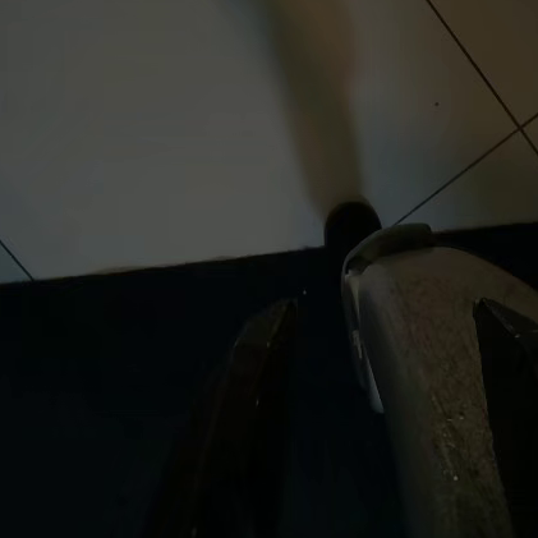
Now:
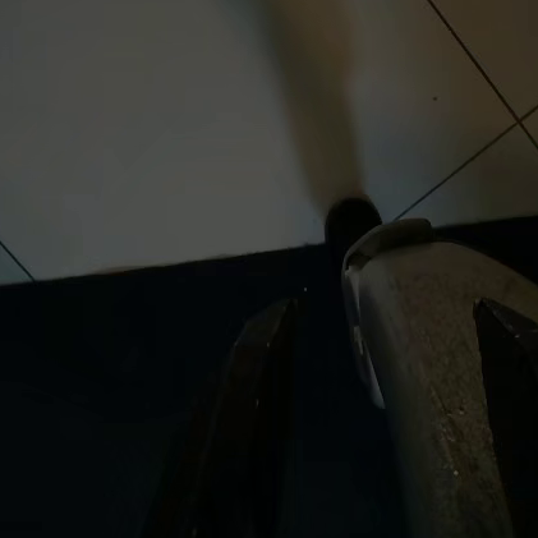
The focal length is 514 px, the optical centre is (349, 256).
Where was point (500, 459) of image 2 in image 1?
[500, 467]
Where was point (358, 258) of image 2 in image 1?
[358, 262]
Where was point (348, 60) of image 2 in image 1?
[350, 65]
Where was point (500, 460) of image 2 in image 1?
[500, 468]
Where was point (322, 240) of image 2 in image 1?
[322, 244]
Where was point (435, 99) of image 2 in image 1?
[436, 104]
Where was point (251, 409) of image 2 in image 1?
on the gripper
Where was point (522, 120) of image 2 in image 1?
[523, 127]
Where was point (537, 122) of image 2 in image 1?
out of view
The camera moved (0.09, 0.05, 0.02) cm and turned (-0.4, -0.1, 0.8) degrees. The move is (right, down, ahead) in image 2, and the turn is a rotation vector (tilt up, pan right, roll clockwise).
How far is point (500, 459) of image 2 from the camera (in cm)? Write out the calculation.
Match in image 1: (500, 467)
Lens distortion: small
Corrected for the turn = (500, 467) rotated by (0.4, 0.1, -0.8) degrees = (503, 461)
Parallax in x = 503 − 500 = 3 px, too small to triangulate
Depth ≈ 9.9 cm
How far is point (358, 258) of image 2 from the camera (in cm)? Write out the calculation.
Match in image 1: (358, 262)
Lens distortion: small
Corrected for the turn = (358, 262) rotated by (0.4, 0.1, -0.8) degrees = (359, 258)
Parallax in x = 359 − 358 = 1 px, too small to triangulate
Depth ≈ 29.1 cm
